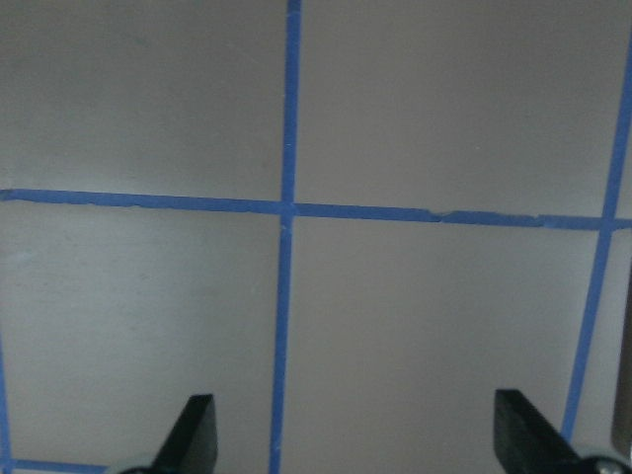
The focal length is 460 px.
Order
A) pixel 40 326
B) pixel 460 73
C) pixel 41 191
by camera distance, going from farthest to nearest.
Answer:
pixel 40 326
pixel 41 191
pixel 460 73

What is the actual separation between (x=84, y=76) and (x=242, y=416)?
0.966 feet

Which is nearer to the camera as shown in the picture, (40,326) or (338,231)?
(338,231)

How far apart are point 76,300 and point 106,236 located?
0.202 ft

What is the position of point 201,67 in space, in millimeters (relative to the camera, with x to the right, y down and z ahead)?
(-86, -119, 327)

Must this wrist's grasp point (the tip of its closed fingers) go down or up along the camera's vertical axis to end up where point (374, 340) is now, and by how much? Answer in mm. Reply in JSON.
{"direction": "down", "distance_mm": 26}

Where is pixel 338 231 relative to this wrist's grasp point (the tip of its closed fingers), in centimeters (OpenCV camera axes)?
(0.2, -6.2, 19.0)

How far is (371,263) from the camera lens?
0.354 m

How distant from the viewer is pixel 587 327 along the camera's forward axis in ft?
1.182

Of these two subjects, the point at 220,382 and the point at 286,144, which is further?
the point at 220,382

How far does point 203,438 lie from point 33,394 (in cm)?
34.6

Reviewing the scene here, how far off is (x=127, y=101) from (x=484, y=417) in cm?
37.6

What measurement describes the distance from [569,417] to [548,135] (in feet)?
0.761

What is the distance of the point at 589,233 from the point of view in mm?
344

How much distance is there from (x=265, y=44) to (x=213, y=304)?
0.201 m

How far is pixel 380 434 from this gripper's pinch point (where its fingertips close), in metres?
0.254

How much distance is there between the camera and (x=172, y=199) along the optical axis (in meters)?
0.349

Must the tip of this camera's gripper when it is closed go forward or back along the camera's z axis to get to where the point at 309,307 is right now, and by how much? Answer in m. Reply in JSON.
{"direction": "forward", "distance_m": 0.204}

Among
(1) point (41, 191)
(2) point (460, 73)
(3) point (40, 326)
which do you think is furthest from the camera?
(3) point (40, 326)

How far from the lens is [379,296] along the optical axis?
14.17 inches

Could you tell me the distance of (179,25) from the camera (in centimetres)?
32.2

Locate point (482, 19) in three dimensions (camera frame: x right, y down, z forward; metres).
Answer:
(0.111, -0.148, 0.315)

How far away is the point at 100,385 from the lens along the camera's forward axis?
385 mm

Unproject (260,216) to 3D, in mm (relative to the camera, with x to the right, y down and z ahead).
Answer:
(-47, -13, 349)

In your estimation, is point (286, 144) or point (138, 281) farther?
point (138, 281)

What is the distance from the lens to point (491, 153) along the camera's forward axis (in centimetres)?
33.4

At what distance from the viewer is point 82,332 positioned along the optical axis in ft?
1.231
